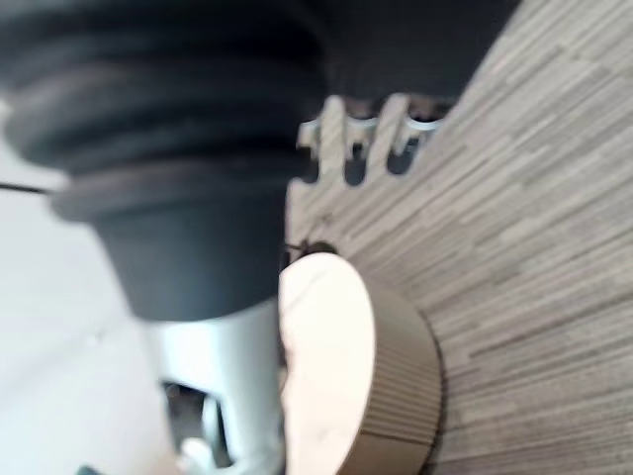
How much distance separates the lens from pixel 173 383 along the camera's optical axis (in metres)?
0.11

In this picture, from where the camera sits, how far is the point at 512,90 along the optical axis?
2.743 feet

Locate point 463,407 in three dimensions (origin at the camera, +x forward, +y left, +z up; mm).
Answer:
(617, -322, -328)

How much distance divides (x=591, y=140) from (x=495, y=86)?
1.261ft

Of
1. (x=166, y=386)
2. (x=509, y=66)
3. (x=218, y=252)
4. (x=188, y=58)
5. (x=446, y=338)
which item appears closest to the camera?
(x=188, y=58)

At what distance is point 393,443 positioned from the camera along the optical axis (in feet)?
1.73

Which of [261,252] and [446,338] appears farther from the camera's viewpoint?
[446,338]

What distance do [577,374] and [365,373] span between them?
1.160 ft

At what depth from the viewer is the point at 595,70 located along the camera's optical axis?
2.178 ft

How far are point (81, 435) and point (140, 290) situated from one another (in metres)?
0.94

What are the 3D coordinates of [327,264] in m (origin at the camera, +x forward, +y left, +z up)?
(0.756, -0.050, -0.040)

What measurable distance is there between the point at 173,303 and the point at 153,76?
0.05 metres

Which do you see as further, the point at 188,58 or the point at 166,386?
the point at 166,386

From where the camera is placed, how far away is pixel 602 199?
1.855 feet

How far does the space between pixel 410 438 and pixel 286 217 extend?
0.64m

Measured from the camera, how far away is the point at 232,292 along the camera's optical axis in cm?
6.6

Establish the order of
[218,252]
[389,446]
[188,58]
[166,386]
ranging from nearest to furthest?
[188,58]
[218,252]
[166,386]
[389,446]

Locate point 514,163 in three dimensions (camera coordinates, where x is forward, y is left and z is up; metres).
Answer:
(0.744, -0.516, 0.213)

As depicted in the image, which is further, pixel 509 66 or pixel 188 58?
pixel 509 66

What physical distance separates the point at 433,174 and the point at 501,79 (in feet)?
1.08

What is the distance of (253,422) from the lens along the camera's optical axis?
131mm

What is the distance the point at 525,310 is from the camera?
604mm

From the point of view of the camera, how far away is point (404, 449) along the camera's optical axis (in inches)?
21.49
